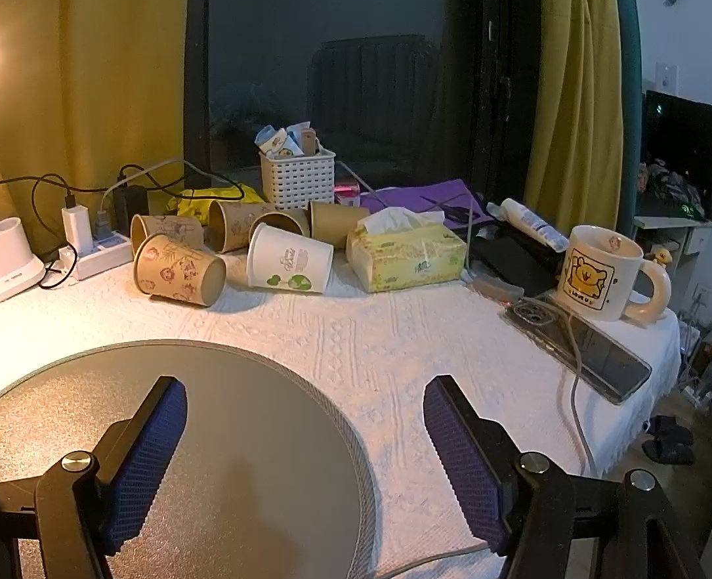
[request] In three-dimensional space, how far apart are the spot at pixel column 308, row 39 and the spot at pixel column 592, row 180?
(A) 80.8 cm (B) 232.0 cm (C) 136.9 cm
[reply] A
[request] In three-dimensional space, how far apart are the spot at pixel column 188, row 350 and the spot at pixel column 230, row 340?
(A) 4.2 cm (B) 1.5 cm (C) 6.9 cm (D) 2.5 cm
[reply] A
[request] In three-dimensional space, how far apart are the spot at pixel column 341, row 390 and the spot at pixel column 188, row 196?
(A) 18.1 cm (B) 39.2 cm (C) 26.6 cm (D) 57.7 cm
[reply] B
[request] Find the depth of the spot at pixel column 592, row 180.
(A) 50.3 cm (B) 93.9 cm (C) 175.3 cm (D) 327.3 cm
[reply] B
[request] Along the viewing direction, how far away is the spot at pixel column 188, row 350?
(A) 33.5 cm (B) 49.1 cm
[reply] A
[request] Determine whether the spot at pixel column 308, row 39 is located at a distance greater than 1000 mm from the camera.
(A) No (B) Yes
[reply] A
